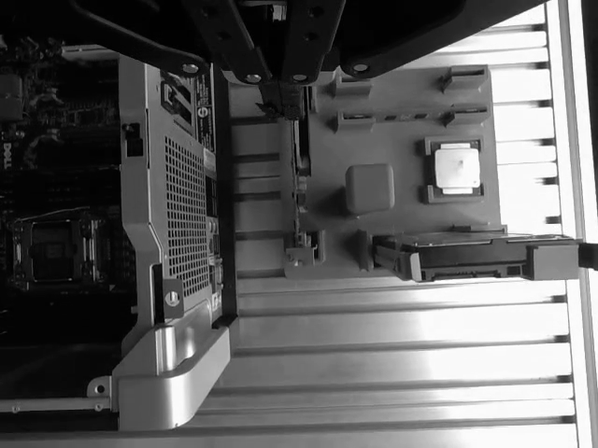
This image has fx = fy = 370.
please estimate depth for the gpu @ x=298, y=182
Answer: 11.9 inches
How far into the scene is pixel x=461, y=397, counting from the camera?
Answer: 14.5 inches
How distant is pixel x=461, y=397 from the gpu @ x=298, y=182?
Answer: 10.8 inches
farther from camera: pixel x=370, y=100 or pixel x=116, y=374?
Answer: pixel x=370, y=100
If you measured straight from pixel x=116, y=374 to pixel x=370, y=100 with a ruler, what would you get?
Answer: 12.6 inches
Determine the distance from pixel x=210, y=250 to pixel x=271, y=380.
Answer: 6.0 inches
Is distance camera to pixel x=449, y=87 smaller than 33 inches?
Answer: yes
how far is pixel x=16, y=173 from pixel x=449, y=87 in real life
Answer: 17.3 inches
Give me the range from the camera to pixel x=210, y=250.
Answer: 13.1 inches
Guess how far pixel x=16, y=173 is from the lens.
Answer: 14.3 inches
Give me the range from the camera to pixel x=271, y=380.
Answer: 14.7 inches
